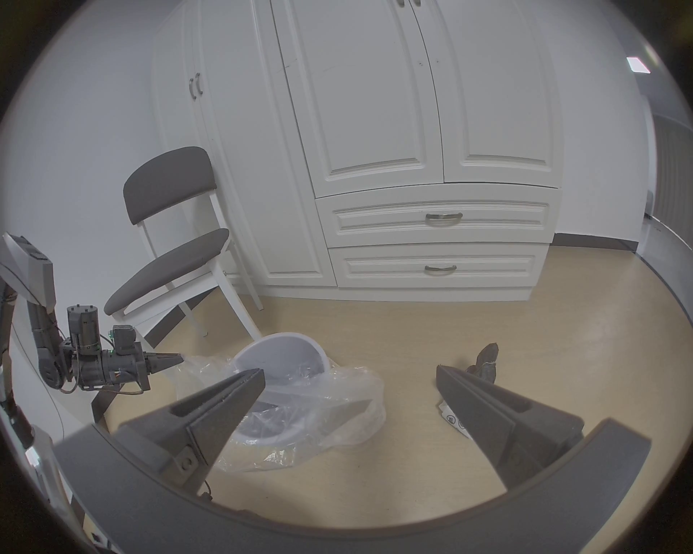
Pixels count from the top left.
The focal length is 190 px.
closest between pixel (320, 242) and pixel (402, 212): Pixel (402, 212).
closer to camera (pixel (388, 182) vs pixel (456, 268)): Pixel (388, 182).
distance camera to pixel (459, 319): 0.607 meters.
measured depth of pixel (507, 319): 0.544 meters.
